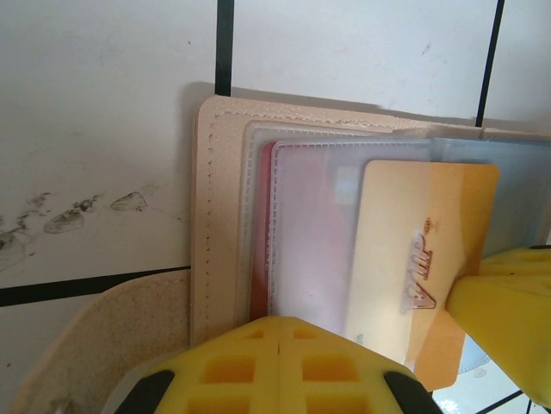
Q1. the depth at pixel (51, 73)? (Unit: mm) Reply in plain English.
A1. Depth: 63 mm.

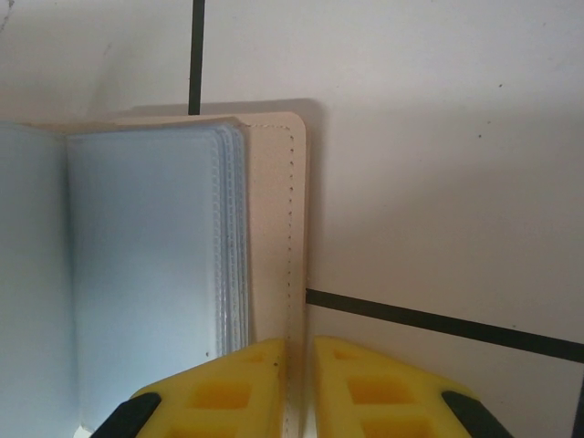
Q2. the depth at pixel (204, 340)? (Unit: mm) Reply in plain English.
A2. Depth: 93 mm.

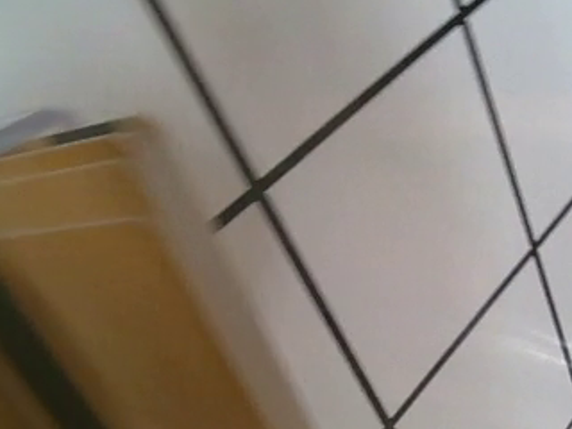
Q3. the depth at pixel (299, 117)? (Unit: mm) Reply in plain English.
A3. Depth: 200 mm.

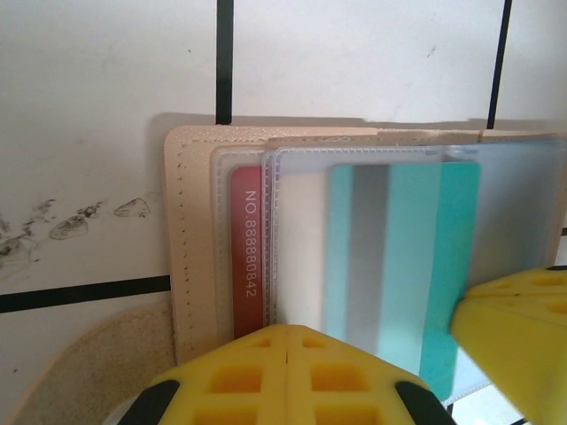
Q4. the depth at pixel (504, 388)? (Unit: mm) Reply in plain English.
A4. Depth: 101 mm.

